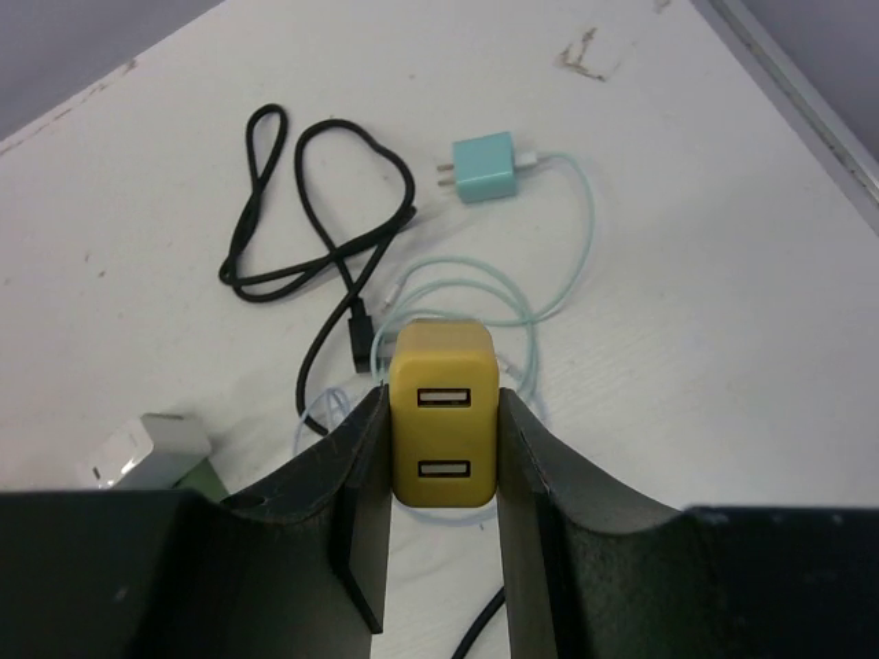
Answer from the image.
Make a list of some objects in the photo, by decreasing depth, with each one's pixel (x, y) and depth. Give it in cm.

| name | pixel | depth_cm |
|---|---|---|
| black cable | [272, 286] | 42.5 |
| teal usb charger | [485, 168] | 37.5 |

